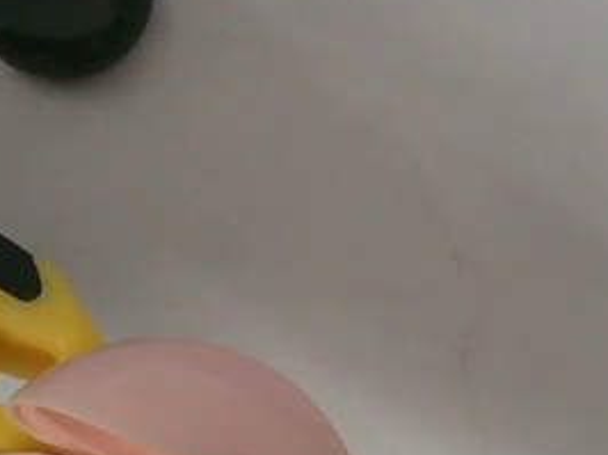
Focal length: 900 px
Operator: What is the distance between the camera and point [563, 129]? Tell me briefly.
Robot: The z-distance from the camera to point [563, 129] is 24.1 centimetres.
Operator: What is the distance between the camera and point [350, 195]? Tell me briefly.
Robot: The z-distance from the camera to point [350, 195] is 24.0 centimetres.
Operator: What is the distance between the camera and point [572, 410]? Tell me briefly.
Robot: The z-distance from the camera to point [572, 410] is 22.5 centimetres.
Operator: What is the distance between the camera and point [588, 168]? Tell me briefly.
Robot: The z-distance from the camera to point [588, 168] is 23.8 centimetres.
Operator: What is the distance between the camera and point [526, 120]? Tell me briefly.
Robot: The z-distance from the camera to point [526, 120] is 24.2 centimetres.
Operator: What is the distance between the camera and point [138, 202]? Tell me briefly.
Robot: The z-distance from the camera to point [138, 202] is 24.3 centimetres.
